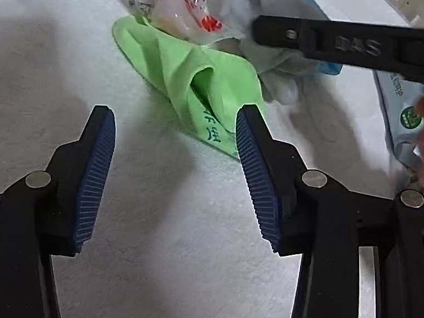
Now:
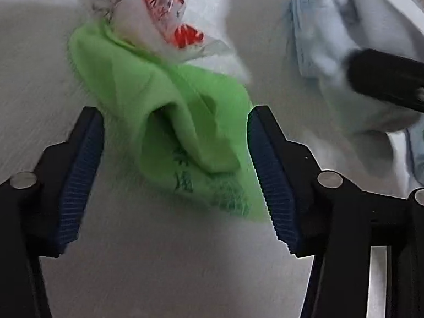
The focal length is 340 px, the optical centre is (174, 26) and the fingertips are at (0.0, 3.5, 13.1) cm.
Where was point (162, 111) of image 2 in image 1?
[197, 78]
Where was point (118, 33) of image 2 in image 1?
[155, 23]
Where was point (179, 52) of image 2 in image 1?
[208, 35]
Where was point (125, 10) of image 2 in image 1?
[164, 4]
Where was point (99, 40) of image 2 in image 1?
[145, 27]
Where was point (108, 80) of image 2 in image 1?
[154, 58]
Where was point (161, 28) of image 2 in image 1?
[195, 17]
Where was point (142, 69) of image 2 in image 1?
[182, 48]
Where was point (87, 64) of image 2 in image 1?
[133, 47]
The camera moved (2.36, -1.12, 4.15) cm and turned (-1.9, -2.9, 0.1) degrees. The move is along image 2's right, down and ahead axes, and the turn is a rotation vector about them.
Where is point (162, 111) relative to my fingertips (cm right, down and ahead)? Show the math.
Match in image 1: (197, 78)
Lens distortion: small
With the camera's turn undone = (197, 78) rotated by (1.9, 2.9, -0.1) degrees = (214, 67)
Parallax in x = 214 - 162 = 52 px
Pixels from centre = 214 - 174 = 40 px
Depth = (focal length * move right - pixels from centre * move ahead) / parallax = (340 * 2.36 - 40 * 4.15) / 52 = (802.4 - 166) / 52 = 636.4 / 52 = 12.2 cm
Right of the camera = (x - centre x) * depth / focal length = (162 - 174) * 12.2 / 340 = -0.4 cm
Down from the camera = (y - centre y) * depth / focal length = (111 - 26) * 12.2 / 340 = 3.0 cm
Offset = (right, down, depth) - fingertips = (-0.4, 3.0, 12.2) - (0.0, 3.5, 13.1) = (-0.4, -0.5, -0.9) cm
Between the fingers? yes
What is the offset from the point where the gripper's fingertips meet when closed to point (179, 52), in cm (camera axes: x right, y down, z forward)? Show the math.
Match in image 1: (208, 35)
Lens distortion: small
With the camera's turn undone = (208, 35) rotated by (1.9, 2.9, -0.1) degrees = (225, 24)
Parallax in x = 225 - 179 = 46 px
Pixels from centre = 225 - 174 = 51 px
Depth = (focal length * move right - pixels from centre * move ahead) / parallax = (340 * 2.36 - 51 * 4.15) / 46 = (802.4 - 211.65) / 46 = 590.75 / 46 = 12.8 cm
Right of the camera = (x - centre x) * depth / focal length = (179 - 174) * 12.8 / 340 = 0.2 cm
Down from the camera = (y - centre y) * depth / focal length = (52 - 26) * 12.8 / 340 = 1.0 cm
Offset = (right, down, depth) - fingertips = (0.2, 1.0, 12.8) - (0.0, 3.5, 13.1) = (0.2, -2.5, -0.3) cm
Between the fingers? no
